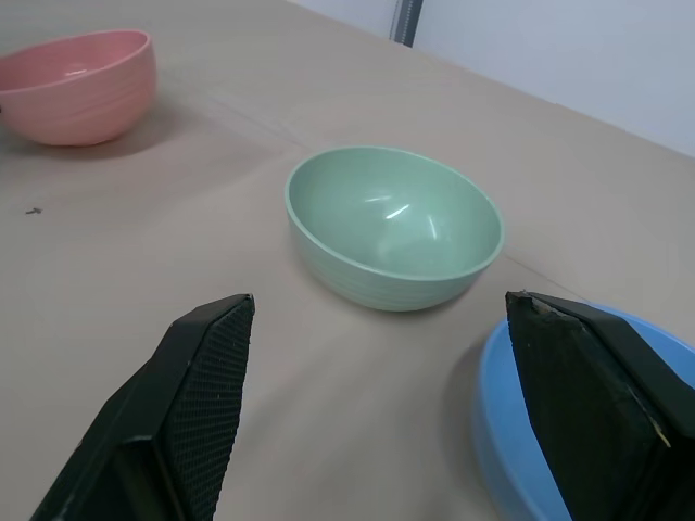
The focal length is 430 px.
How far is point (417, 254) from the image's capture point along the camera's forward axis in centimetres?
28.6

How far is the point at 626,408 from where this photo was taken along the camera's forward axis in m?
0.060

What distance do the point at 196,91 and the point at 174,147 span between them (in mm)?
120

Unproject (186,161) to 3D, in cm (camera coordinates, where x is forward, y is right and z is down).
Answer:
(35.0, -12.8, -8.2)

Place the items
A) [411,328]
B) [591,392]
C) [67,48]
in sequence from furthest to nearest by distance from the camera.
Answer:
[67,48], [411,328], [591,392]

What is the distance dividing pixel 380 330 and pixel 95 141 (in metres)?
0.261

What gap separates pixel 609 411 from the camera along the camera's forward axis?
6.2 cm

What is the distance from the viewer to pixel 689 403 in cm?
5.8

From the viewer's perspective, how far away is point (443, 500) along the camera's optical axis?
0.611ft

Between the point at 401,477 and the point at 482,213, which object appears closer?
the point at 401,477

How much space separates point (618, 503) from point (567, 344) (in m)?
0.024

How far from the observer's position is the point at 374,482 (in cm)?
18.8

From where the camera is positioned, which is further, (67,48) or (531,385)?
(67,48)

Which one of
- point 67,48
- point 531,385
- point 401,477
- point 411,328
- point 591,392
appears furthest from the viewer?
point 67,48

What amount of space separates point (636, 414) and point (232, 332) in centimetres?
7.0

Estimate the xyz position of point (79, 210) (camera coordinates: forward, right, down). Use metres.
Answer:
(0.290, -0.179, -0.035)

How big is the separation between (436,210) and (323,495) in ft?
0.643

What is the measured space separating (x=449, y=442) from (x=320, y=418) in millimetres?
63

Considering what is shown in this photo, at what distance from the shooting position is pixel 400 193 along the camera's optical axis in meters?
0.307

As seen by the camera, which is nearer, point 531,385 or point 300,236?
point 531,385

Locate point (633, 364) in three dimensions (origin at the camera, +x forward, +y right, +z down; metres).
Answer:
(0.064, 0.044, 0.016)

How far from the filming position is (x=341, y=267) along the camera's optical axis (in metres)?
0.214

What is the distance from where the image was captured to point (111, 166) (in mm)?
329
